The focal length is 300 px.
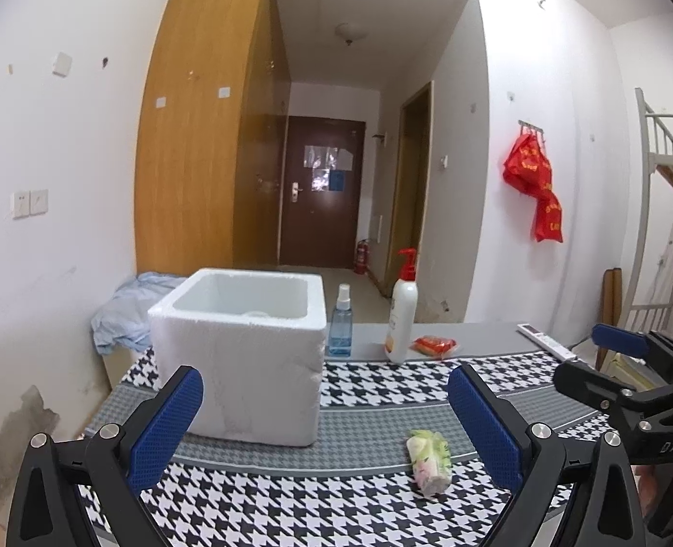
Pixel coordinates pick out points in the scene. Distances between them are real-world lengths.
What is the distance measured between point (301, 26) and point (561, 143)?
2272mm

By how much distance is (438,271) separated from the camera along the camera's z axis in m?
1.93

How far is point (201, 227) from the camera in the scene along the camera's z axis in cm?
139.4

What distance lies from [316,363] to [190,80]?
62.58 inches

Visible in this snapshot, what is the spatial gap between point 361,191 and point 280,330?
12.568ft

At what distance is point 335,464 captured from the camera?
28.4 centimetres

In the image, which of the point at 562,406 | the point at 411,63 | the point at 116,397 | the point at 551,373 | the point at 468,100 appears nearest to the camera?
the point at 116,397

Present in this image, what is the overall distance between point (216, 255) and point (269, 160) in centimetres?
140.6

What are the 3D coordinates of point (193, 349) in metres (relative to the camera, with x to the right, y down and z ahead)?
(-0.137, 0.073, 0.257)

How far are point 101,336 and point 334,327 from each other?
3.549ft

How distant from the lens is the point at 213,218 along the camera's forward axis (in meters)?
1.39

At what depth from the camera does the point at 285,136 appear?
3597mm

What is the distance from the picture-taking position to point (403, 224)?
2919 millimetres

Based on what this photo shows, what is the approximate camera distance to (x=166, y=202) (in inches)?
52.52

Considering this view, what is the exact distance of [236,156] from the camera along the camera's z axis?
1324 mm

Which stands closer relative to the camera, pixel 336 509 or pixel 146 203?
pixel 336 509

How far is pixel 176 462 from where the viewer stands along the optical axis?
24.5cm

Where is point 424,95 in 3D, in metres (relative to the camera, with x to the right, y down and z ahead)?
(0.756, -1.495, 2.106)

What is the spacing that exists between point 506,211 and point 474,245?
0.881 feet

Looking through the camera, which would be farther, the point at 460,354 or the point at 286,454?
the point at 460,354

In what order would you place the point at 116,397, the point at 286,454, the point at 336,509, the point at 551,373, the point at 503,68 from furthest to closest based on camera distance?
the point at 503,68
the point at 551,373
the point at 116,397
the point at 286,454
the point at 336,509

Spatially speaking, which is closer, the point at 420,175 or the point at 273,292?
the point at 273,292

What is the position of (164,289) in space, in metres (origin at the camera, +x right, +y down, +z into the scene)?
(-0.855, 0.078, 1.306)
